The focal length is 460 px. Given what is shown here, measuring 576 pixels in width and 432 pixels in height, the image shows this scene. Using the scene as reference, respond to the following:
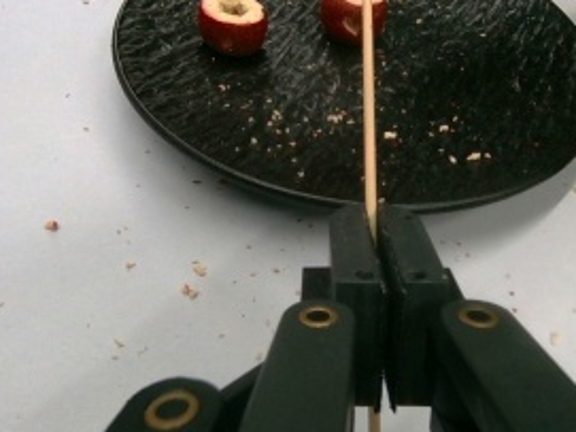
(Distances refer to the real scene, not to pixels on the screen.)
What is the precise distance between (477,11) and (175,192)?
7.03 inches

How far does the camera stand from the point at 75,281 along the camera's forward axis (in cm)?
15.0

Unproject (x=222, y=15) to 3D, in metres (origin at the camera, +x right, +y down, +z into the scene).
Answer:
(-0.027, -0.082, 0.192)

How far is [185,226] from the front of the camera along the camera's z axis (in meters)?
0.163

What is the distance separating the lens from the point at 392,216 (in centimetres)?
9.7

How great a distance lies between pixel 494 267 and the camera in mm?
155

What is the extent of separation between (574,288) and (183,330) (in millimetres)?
130

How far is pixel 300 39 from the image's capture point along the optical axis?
0.715 ft

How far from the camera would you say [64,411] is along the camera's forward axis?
127 millimetres

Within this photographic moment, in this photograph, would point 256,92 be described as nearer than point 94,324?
No

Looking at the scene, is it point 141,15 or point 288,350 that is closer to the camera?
point 288,350

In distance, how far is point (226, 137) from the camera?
0.536 ft

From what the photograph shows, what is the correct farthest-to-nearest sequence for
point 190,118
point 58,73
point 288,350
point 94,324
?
point 58,73, point 190,118, point 94,324, point 288,350

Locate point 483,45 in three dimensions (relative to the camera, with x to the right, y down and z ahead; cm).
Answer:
(9.5, -8.3, 21.6)

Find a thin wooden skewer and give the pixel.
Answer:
[368, 122]

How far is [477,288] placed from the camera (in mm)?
150

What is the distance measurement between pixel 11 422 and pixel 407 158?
0.472 ft

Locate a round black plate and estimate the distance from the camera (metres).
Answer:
(511, 90), 0.195 metres

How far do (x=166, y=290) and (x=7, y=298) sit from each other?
0.047m
